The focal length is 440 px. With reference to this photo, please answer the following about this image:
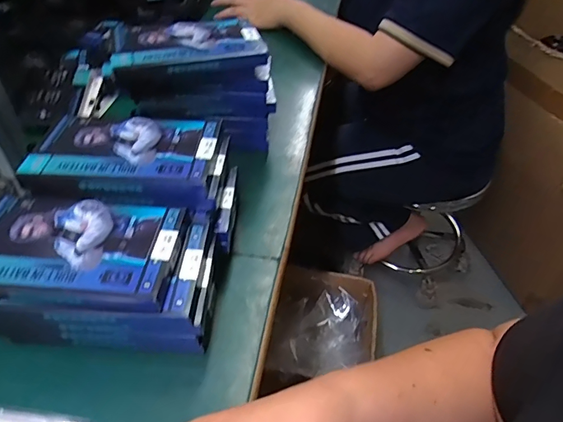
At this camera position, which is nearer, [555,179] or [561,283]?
[555,179]

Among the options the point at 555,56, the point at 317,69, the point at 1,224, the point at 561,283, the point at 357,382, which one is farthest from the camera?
the point at 561,283

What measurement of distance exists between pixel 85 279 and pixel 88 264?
13 mm

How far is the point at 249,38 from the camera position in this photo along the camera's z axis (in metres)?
0.51

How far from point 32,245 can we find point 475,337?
34.6cm

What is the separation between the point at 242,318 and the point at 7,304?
18.3 cm

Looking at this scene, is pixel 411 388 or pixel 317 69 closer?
pixel 411 388

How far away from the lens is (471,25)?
29.62 inches

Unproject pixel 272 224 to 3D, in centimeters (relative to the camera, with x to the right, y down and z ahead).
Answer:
(-1.0, 1.5, 48.7)

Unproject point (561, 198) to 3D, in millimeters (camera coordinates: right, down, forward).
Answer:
(619, -28, 965)

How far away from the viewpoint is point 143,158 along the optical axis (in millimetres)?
393

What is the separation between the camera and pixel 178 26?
0.51 meters

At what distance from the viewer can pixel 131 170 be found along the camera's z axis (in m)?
0.38

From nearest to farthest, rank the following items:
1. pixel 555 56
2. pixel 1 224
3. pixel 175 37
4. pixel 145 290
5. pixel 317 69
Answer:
1. pixel 145 290
2. pixel 1 224
3. pixel 175 37
4. pixel 317 69
5. pixel 555 56

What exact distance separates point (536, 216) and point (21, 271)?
3.427ft

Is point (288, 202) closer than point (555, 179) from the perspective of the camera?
Yes

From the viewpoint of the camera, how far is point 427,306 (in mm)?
1257

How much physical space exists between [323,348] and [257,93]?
0.54m

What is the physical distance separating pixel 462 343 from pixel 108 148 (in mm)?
338

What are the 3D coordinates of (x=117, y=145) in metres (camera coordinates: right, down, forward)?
(-0.151, -0.060, 0.405)

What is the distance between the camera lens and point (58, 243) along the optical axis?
342mm

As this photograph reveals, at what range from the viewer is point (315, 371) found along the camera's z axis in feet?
2.74

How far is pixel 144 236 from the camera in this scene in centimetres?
35.0
